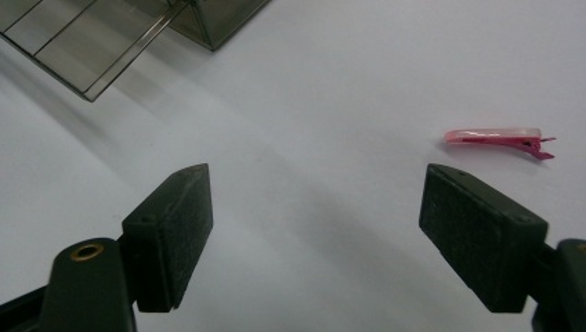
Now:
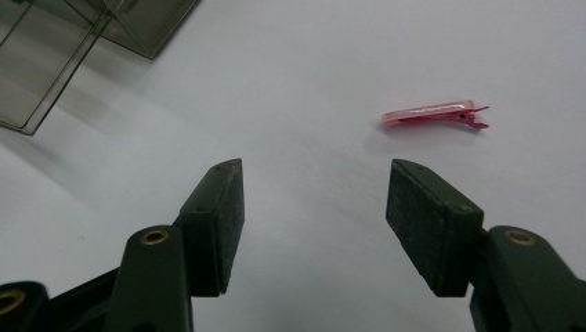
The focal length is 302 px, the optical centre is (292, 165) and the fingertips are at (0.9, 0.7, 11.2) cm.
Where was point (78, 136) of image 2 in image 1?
[128, 114]
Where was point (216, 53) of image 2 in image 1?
[277, 54]
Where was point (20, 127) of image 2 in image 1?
[81, 92]
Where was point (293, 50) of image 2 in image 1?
[356, 60]
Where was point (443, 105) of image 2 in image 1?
[508, 130]
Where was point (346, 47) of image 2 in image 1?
[409, 64]
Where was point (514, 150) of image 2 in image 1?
[580, 184]
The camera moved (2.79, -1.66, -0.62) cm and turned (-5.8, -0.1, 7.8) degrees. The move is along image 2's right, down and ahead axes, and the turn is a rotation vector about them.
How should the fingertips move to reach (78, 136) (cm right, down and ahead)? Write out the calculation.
In image 1: (128, 114)
Lens distortion: small
Without the rotation = (128, 114) rotated by (5.8, 0.1, -7.8) degrees = (118, 105)
Disparity in x = 118 - 78 = 40 px
Pixels from centre = 118 - 292 = -174 px
Depth = (focal length × move right - pixels from centre × move ahead) / disparity = (302 × 2.79 - (-174) × (-0.62)) / 40 = (842.58 - 107.88) / 40 = 734.7 / 40 = 18.4 cm
Right of the camera ≈ -13.2 cm
Down from the camera ≈ -1.8 cm
Offset = (right, down, depth) - fingertips = (-13.2, -1.8, 18.4) - (0.9, 0.7, 11.2) = (-14.1, -2.5, 7.2) cm
Between the fingers? no
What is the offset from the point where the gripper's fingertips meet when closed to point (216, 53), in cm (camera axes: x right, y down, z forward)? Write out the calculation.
In image 1: (277, 54)
Lens distortion: small
Without the rotation = (277, 54) rotated by (5.8, 0.1, -7.8) degrees = (259, 21)
Disparity in x = 259 - 216 = 43 px
Pixels from centre = 259 - 292 = -33 px
Depth = (focal length × move right - pixels from centre × move ahead) / disparity = (302 × 2.79 - (-33) × (-0.62)) / 43 = (842.58 - 20.46) / 43 = 822.12 / 43 = 19.1 cm
Right of the camera = (x - centre x) × depth / focal length = (216 - 292) × 19.1 / 302 = -4.8 cm
Down from the camera = (y - centre y) × depth / focal length = (53 - 165) × 19.1 / 302 = -7.1 cm
Offset = (right, down, depth) - fingertips = (-4.8, -7.1, 19.1) - (0.9, 0.7, 11.2) = (-5.7, -7.8, 7.9) cm
Between the fingers? no
